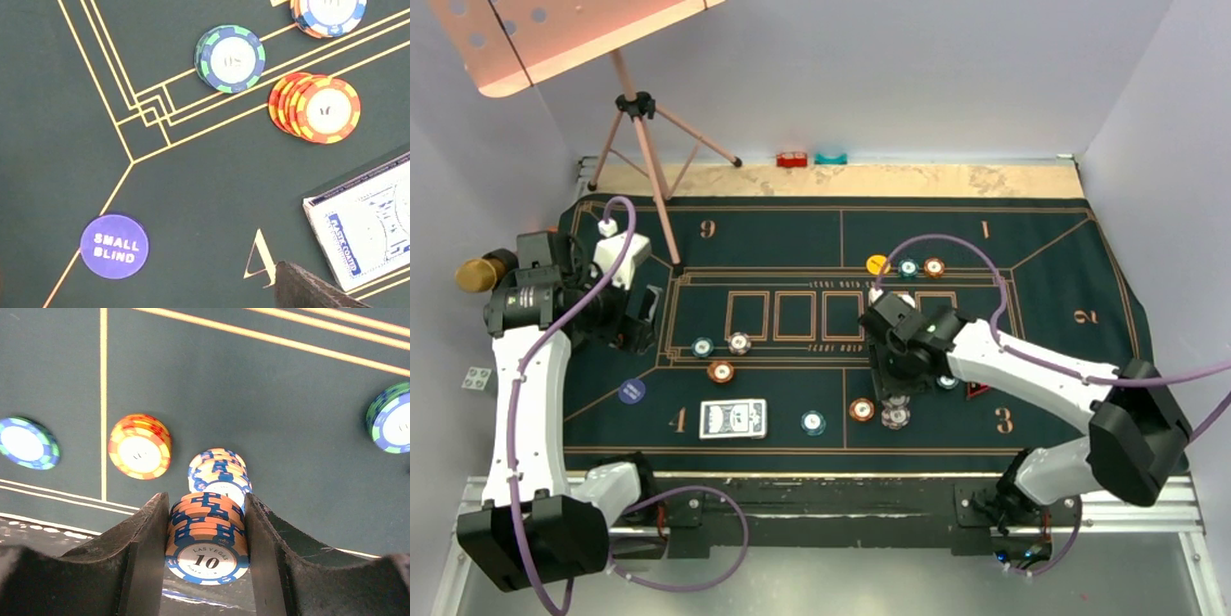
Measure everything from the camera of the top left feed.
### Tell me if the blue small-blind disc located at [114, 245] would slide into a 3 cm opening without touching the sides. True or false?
False.

